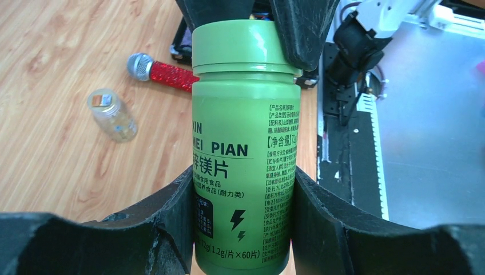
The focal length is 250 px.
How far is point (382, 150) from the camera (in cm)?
48.5
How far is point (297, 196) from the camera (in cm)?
11.3
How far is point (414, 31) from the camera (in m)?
0.66
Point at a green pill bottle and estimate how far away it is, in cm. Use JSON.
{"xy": [246, 91], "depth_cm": 9.3}
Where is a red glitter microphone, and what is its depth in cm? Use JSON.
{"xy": [147, 70], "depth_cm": 44.6}
